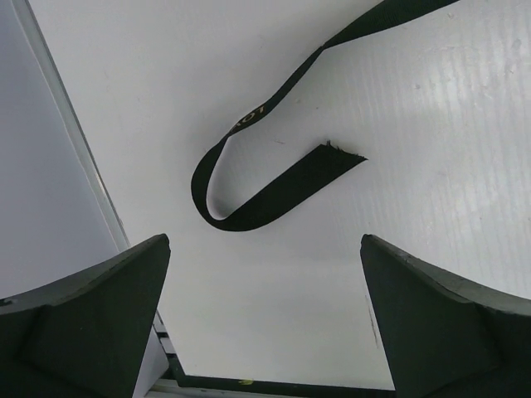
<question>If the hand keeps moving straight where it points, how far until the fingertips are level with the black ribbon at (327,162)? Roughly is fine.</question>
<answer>0.08 meters from the fingertips.</answer>
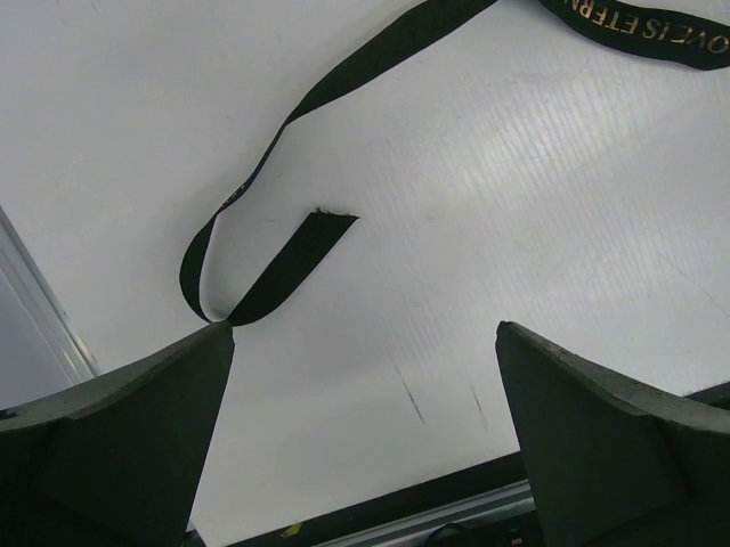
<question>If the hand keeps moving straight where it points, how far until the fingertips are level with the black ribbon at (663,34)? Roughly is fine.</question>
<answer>0.18 meters from the fingertips.</answer>
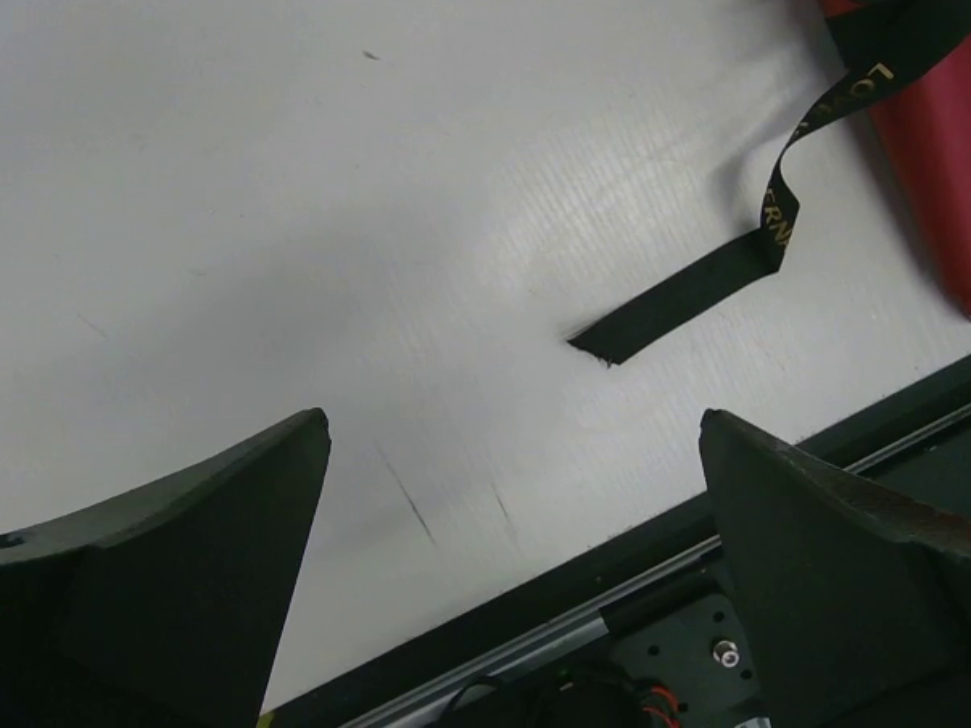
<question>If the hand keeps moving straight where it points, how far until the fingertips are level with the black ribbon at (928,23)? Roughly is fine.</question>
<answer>0.18 meters from the fingertips.</answer>
